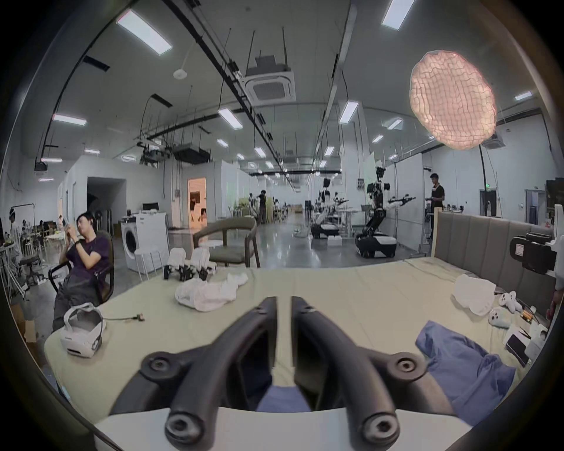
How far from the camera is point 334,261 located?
2.564m

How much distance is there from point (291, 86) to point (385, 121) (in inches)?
216.04

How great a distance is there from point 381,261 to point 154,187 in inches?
330.33

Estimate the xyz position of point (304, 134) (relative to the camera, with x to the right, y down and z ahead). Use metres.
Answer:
(1.053, -4.297, 7.051)

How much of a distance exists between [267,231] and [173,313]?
202.14 inches

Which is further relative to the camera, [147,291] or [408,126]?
[408,126]

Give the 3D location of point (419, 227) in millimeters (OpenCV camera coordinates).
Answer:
(2402, 39, 2288)

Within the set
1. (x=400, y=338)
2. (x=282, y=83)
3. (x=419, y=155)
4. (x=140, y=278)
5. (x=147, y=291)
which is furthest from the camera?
(x=282, y=83)

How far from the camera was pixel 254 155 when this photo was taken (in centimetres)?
786.4

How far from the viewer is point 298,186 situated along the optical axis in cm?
762.4

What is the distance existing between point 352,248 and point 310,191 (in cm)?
476.6

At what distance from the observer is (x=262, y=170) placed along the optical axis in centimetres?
805.6

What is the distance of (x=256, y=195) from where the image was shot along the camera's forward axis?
7.764 metres

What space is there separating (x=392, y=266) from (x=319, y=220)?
334.3 centimetres

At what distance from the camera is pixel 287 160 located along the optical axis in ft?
26.386

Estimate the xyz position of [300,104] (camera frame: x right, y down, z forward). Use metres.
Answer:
(0.694, -4.765, 5.406)

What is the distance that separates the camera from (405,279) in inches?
28.38

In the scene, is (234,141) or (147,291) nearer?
(147,291)

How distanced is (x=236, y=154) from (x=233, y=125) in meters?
3.587

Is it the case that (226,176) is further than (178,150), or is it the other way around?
(226,176)

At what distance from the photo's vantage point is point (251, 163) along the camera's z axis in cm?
778.9

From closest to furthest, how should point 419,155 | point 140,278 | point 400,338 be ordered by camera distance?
point 400,338 → point 140,278 → point 419,155

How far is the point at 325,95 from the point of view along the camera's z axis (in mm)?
4694
